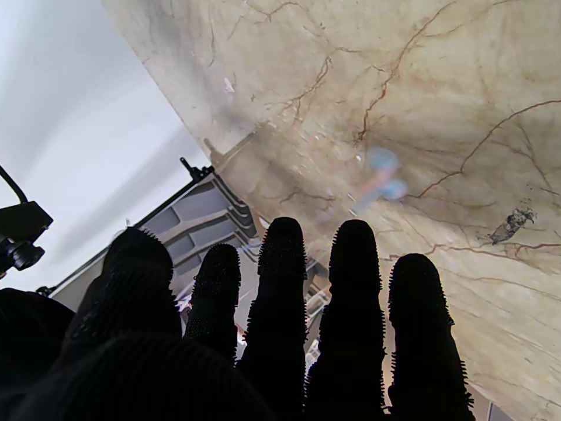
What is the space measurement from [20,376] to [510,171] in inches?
10.86

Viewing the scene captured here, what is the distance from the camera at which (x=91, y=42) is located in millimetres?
1253

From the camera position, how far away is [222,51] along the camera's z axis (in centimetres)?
32.7

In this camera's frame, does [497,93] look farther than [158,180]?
No

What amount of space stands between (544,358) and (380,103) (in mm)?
228

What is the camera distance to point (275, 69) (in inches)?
10.64

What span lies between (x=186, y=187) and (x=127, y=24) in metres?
0.480

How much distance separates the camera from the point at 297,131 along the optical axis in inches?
12.53

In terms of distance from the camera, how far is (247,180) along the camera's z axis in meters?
0.668

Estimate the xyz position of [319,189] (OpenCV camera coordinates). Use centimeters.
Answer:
(4.5, -2.4, 37.5)

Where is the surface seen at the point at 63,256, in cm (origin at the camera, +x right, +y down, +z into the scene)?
(-108.7, 23.0, 154.9)

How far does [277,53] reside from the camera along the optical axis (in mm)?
252

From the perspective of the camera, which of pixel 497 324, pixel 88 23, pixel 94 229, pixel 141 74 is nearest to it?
pixel 497 324

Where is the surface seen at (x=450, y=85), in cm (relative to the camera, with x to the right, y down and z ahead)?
(7.9, -5.8, 15.4)

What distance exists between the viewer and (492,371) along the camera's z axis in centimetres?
33.0

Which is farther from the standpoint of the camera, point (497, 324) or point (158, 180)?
point (158, 180)

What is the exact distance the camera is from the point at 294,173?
0.411m

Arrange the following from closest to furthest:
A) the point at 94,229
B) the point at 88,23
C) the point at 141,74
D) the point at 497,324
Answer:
the point at 497,324
the point at 88,23
the point at 141,74
the point at 94,229

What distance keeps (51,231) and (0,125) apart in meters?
0.507

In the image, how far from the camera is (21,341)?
177 mm

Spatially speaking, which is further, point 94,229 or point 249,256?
point 94,229

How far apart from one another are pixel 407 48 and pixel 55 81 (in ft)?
4.967

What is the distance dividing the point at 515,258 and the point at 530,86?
0.112 metres
